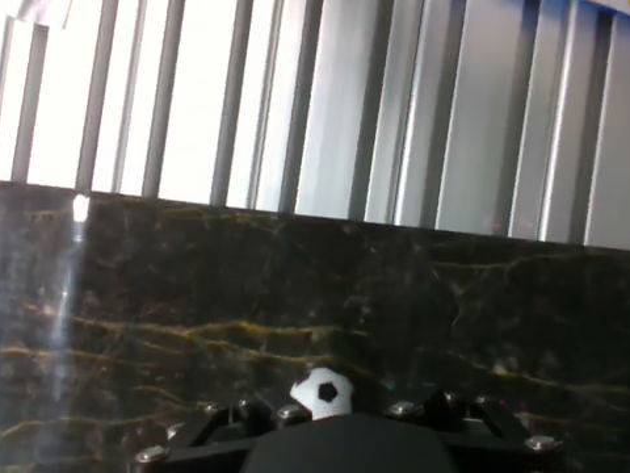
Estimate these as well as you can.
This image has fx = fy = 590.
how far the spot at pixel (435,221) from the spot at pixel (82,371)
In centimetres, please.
The vector from the spot at pixel (435,221) to the spot at pixel (82,371) has a length of 21.8cm.
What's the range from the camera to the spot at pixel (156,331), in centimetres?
The distance between the lens and the spot at pixel (156,331) is 34.6cm.
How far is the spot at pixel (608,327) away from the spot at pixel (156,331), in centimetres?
A straight line from the spot at pixel (608,327) to the spot at pixel (156,331) would be 24.9cm long.
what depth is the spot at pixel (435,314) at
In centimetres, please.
The image puts the spot at pixel (435,314) at a depth of 32.2cm.
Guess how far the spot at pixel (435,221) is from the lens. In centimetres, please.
In camera coordinates, the spot at pixel (435,221) has a depth of 32.5cm.
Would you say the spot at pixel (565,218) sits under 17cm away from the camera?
Nope
